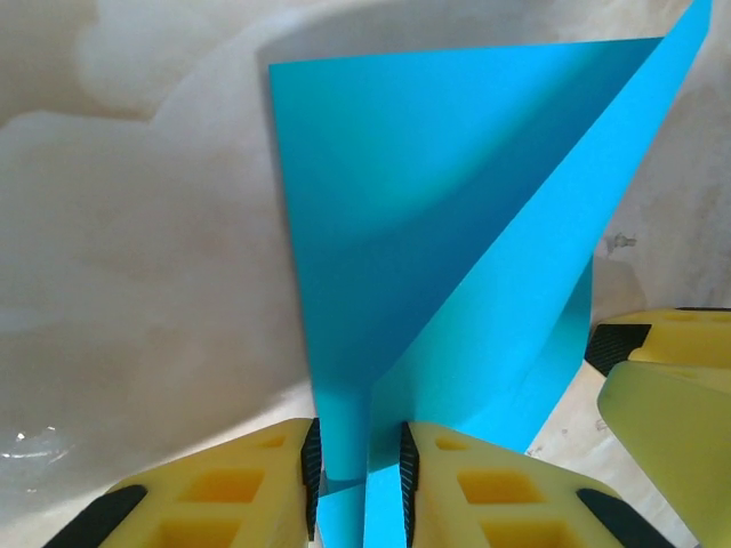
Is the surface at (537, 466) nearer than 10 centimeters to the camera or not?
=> Yep
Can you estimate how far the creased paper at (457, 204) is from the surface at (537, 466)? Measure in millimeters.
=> 47 millimeters
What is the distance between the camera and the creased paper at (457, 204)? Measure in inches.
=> 3.4 inches
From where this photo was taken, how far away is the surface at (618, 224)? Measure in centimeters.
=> 14.0 centimeters
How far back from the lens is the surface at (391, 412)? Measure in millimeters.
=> 92 millimeters
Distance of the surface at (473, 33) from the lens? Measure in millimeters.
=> 97 millimeters
